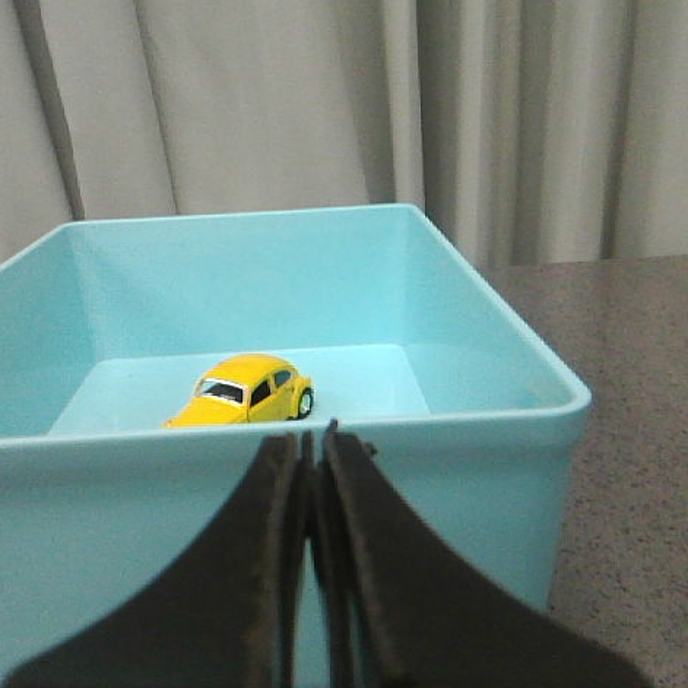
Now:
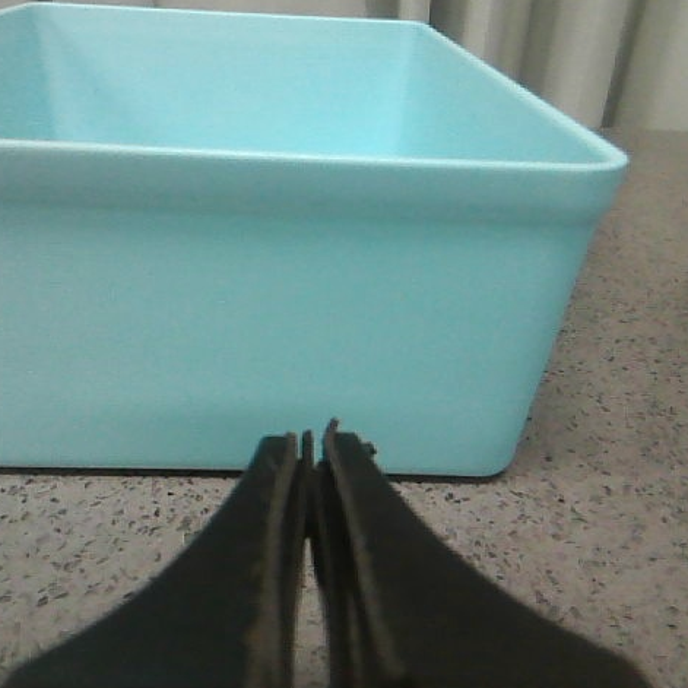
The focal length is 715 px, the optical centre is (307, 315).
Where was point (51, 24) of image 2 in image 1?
[85, 242]
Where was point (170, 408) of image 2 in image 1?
hidden
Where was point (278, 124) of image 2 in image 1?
[293, 305]
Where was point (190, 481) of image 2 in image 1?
out of view
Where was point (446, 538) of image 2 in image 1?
out of view
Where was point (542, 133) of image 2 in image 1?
[522, 350]
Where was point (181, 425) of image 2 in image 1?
hidden
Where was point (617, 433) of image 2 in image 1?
[638, 616]
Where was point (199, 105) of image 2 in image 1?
[220, 296]
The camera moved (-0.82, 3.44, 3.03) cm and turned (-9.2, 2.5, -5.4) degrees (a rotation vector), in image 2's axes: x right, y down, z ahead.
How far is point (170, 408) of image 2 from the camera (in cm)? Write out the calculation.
Match in image 1: hidden, so can't triangulate
Depth ~ 20.2 cm
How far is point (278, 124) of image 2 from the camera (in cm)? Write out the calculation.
Match in image 1: (293, 305)
Lens distortion: small
With the camera's turn undone = (293, 305) rotated by (9.2, -2.5, 5.4) degrees = (268, 186)
Disparity in y = 186 - 124 = 62 px
Pixels from centre = 186 - 315 = -129 px
Depth = (focal length * move down - pixels from centre * move ahead) / disparity = (715 * 3.44 - (-129) * 3.03) / 62 = (2459.6 - (-390.87)) / 62 = 2850.47 / 62 = 46.0 cm
